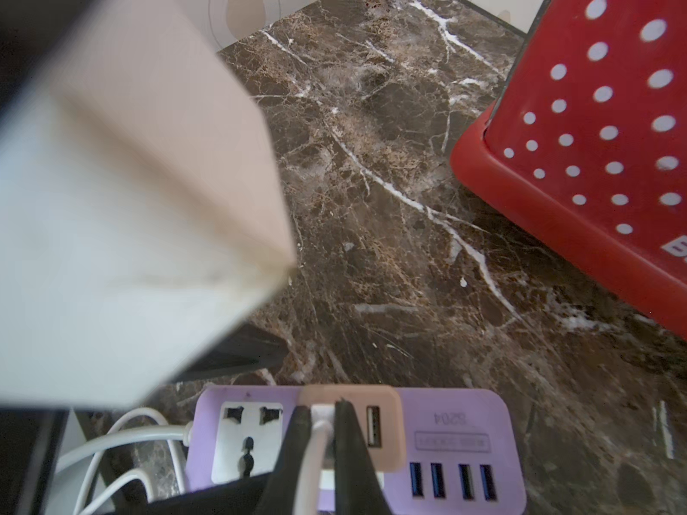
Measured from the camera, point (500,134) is 0.183 m away.
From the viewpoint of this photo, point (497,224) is 0.221 m away.
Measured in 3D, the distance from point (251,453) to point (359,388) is 0.076 m.
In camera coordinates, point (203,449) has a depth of 0.143 m.
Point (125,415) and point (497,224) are 0.283 m apart.
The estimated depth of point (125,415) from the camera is 0.175 m.
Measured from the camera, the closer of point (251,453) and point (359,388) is point (359,388).
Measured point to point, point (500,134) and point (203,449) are 0.236 m apart.
